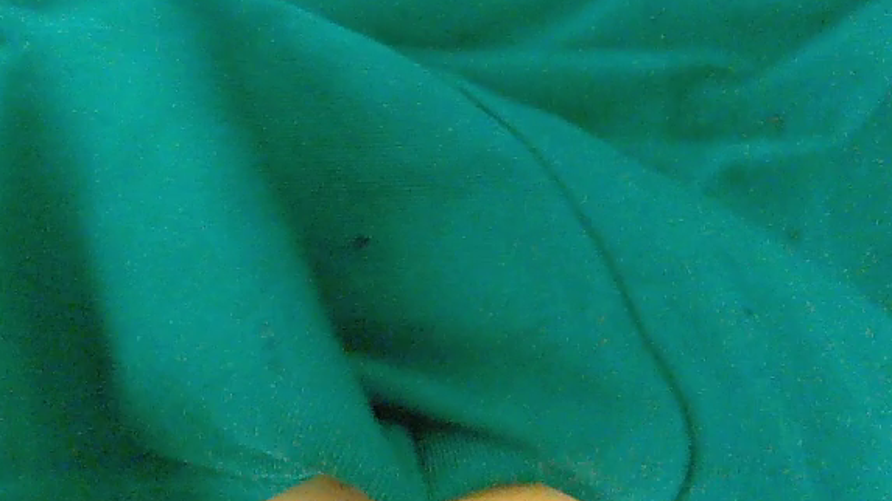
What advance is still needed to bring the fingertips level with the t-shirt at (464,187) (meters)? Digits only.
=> 0.034
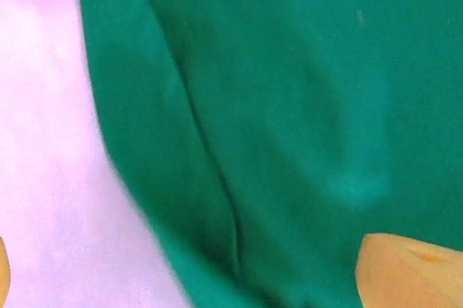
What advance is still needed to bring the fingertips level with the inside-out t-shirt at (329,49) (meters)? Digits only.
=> 0.094
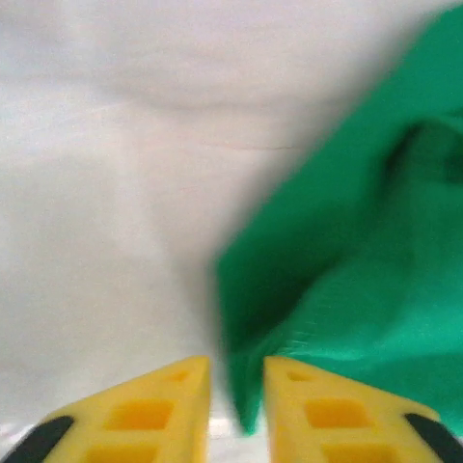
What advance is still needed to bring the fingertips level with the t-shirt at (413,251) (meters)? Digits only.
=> 0.042
